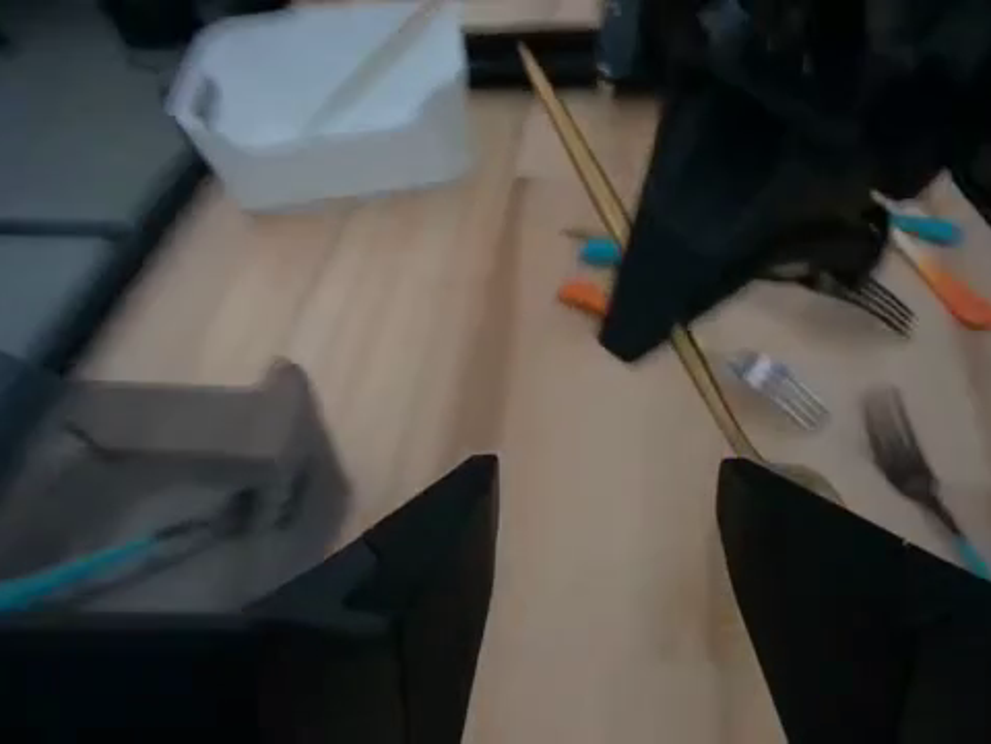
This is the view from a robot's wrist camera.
left or right to line up w/ the fork located at [897, 453]? Return JSON. Answer: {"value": "right"}
Checking: how far is the fork located at [897, 453] from my camera right now? (Unit: cm) Return JSON. Answer: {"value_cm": 32.5}
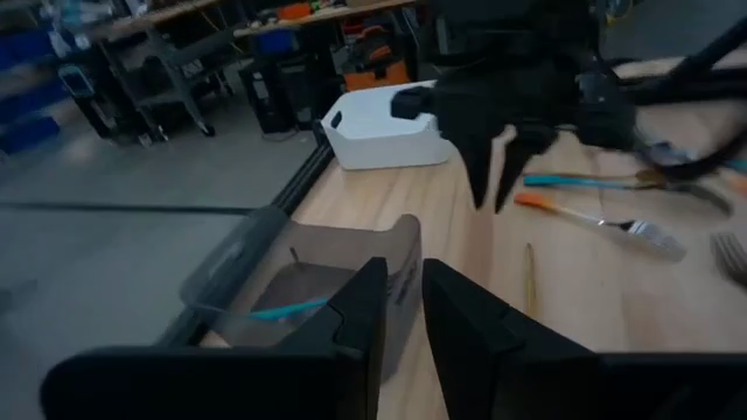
left or right to line up w/ the thin fork located at [730, 254]? Return JSON. Answer: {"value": "right"}
Checking: how far is the thin fork located at [730, 254] from my camera right now? (Unit: cm) Return JSON. Answer: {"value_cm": 32.7}
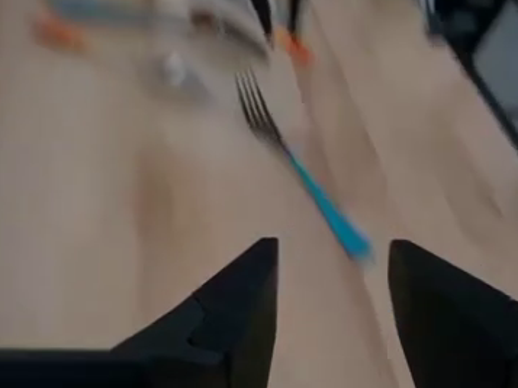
left or right to line up w/ the fork located at [350, 237]? Return JSON. Answer: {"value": "right"}
Checking: how far is the fork located at [350, 237] from my camera right now? (Unit: cm) Return JSON. Answer: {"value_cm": 32.3}
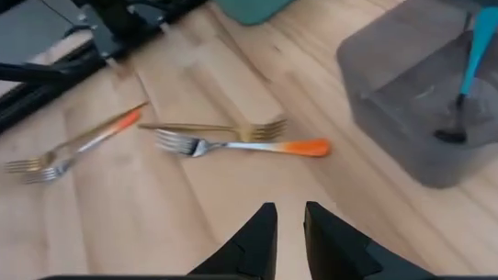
left or right to line up w/ the teal bin located at [250, 9]? Return JSON. Answer: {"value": "left"}
Checking: how far is the teal bin located at [250, 9] from my camera right now? (Unit: cm) Return JSON. Answer: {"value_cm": 41.5}
